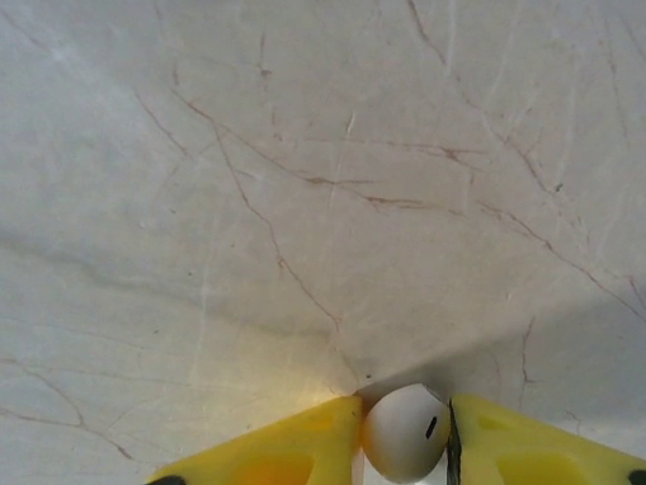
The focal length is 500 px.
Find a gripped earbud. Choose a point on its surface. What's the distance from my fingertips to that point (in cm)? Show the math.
Where the fingertips would meet: at (404, 422), depth ≈ 9.3 cm
Gripped earbud: at (405, 429), depth ≈ 8.5 cm
Ahead = object depth - fingertip depth = 8.5 - 9.3 = -0.8 cm
Right of the fingertips ≈ 0.0 cm
Down from the fingertips ≈ -0.2 cm
Straight-line distance = √(ahead² + right² + down²) = √((-0.8)² + 0.0² + (-0.2)²) = 0.8 cm
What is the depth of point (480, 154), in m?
0.067
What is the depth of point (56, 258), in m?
0.068
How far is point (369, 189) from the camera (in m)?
0.068
